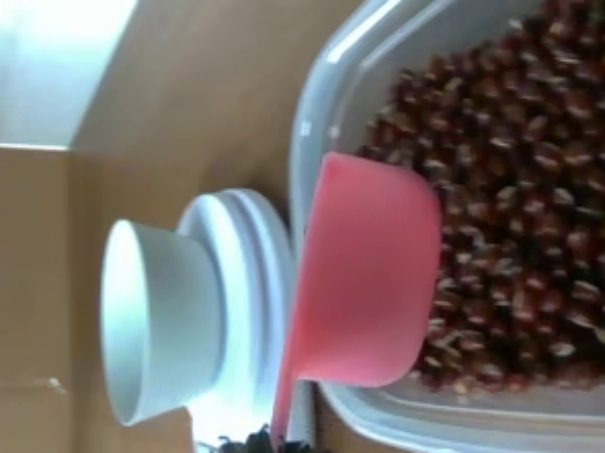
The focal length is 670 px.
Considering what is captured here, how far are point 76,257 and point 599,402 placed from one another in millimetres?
1055

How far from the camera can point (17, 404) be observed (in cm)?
108.8

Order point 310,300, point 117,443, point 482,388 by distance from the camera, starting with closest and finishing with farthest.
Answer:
point 310,300
point 482,388
point 117,443

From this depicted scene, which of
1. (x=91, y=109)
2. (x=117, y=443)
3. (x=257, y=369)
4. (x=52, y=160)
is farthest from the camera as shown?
(x=52, y=160)

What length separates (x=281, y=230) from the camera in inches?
14.59

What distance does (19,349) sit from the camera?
1.105m

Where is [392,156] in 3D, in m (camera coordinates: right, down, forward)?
(0.027, -0.021, 0.202)

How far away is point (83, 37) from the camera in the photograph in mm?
815

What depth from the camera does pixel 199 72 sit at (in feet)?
1.784

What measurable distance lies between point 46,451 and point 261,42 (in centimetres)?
91.7

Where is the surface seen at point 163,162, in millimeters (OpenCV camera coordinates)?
(-133, -60, 633)

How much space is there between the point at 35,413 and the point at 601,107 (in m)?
1.129

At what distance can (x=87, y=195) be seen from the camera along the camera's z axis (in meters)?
1.006

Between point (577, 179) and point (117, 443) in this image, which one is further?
point (117, 443)

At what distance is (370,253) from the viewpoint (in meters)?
0.115

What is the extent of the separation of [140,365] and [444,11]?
0.328 metres

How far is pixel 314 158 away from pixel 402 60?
0.042m

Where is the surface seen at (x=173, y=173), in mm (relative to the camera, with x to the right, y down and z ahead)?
(-117, -48, 605)

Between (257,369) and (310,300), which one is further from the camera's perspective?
(257,369)

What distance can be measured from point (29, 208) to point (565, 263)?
1.137 meters

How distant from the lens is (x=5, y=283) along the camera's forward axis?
1115mm

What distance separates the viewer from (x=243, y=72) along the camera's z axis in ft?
1.513

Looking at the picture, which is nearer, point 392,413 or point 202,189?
point 392,413
